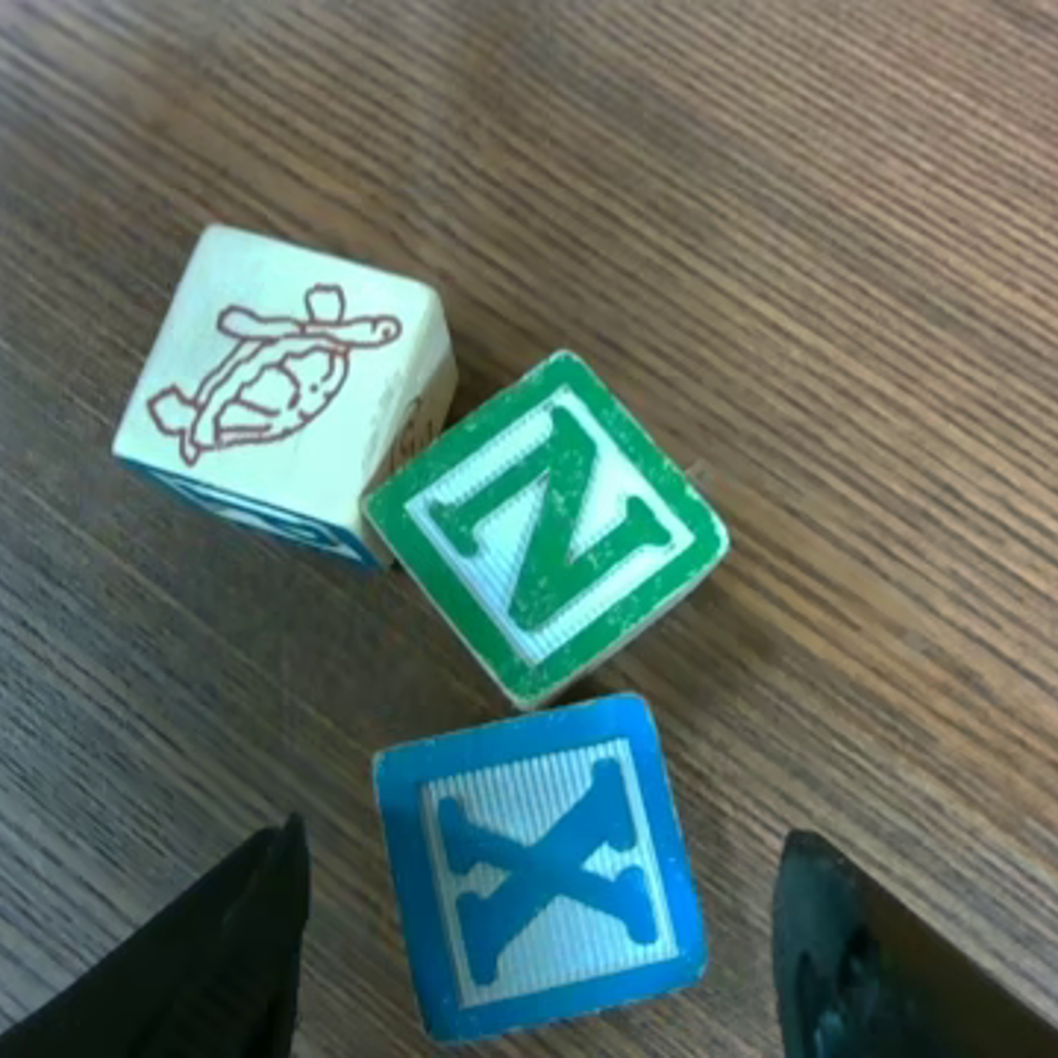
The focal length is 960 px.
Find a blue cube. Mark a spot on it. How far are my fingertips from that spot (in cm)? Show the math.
Where the fingertips would meet: at (538, 875), depth: about 9.5 cm
Blue cube: at (553, 924), depth: about 9.6 cm
Ahead = object depth - fingertip depth = 9.6 - 9.5 = 0.1 cm
Right of the fingertips: about 0.2 cm
Down from the fingertips: about 0.5 cm
Distance = sqrt(ahead^2 + right^2 + down^2) = sqrt(0.1^2 + 0.2^2 + 0.5^2) = 0.5 cm
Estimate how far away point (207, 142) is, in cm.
14.8
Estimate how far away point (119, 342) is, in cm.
14.2
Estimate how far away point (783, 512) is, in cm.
13.5
